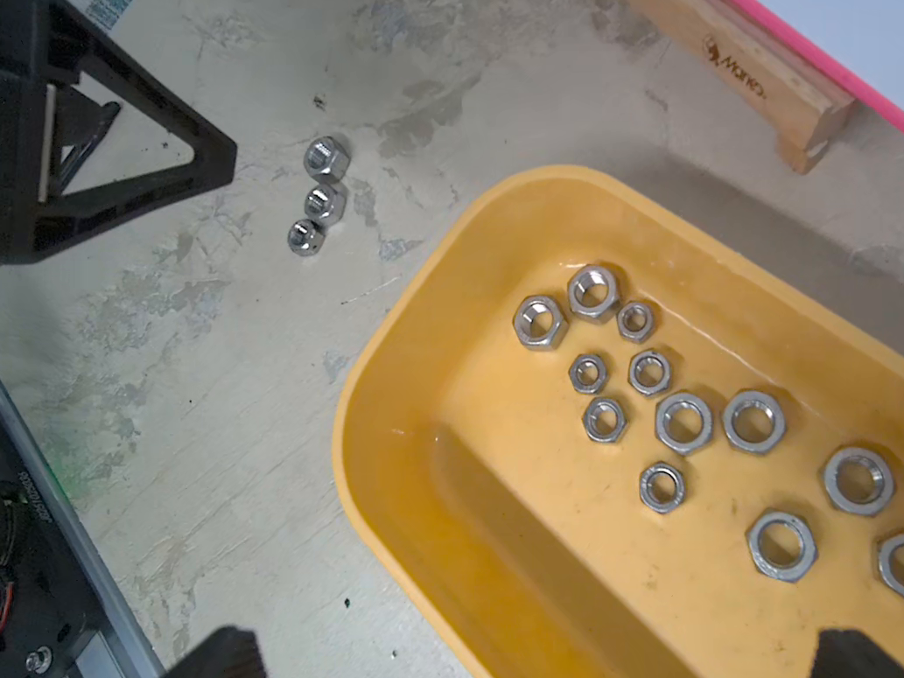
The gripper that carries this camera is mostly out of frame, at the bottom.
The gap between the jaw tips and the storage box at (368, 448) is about 0.178 meters.
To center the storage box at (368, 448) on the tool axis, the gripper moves 0.074 meters to the left and 0.069 meters down.
